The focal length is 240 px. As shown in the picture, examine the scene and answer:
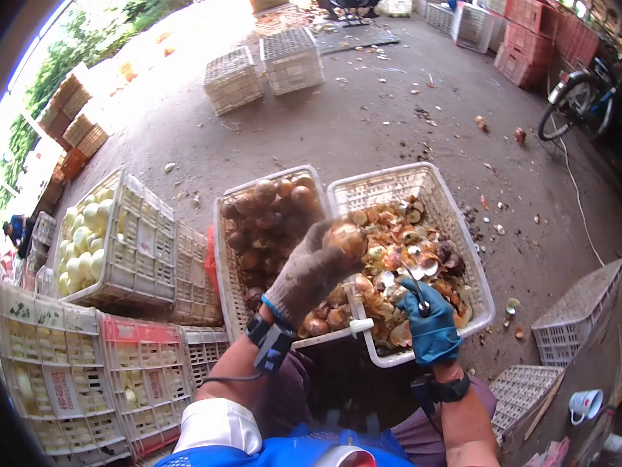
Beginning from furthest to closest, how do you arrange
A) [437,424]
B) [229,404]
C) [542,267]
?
[542,267] > [437,424] > [229,404]

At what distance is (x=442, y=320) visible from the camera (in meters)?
0.30

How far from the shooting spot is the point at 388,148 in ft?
3.40

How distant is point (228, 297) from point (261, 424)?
391mm

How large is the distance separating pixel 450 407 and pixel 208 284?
84.6 centimetres

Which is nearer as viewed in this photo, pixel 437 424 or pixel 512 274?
pixel 437 424

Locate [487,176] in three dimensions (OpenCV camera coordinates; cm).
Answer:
(85.8, -29.6, 92.1)

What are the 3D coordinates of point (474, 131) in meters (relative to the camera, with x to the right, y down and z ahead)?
(0.902, -0.596, 1.025)

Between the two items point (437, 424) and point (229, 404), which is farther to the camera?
point (437, 424)

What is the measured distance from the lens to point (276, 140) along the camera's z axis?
118.0cm

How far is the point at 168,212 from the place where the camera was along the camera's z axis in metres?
0.69

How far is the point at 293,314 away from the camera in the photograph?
32.0 centimetres

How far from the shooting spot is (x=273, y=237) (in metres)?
0.79

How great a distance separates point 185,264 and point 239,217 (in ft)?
0.86

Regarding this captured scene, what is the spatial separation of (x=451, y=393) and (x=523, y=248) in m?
0.90

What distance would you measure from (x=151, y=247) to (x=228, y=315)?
29.9cm

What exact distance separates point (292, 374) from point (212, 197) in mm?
926

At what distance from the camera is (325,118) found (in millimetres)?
1197

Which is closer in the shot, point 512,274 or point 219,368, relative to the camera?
point 219,368

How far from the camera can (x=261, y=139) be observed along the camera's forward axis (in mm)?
1200

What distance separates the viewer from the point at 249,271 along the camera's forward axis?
30.64 inches

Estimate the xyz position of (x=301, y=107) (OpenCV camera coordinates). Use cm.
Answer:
(-6.9, -72.6, 124.3)

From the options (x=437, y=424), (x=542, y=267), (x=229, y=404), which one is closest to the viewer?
(x=229, y=404)
